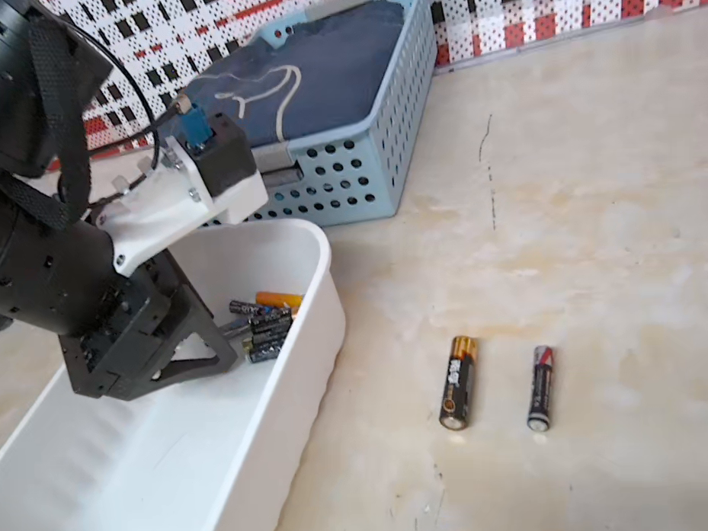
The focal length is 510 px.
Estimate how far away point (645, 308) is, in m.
0.27
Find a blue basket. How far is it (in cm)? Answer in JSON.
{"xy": [345, 186], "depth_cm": 39.4}
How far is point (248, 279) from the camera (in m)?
0.39
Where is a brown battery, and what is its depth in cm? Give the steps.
Pixel: (462, 348)
Edge pixels: (453, 429), (463, 336)
Span in the image = sqrt((463 - 453)^2 + (429 - 336)^2) = 94 px
Physical span: about 5.1 cm
Depth = focal length * physical span / span in the image = 510 * 5.1 / 94 = 27.7 cm
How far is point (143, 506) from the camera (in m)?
0.31
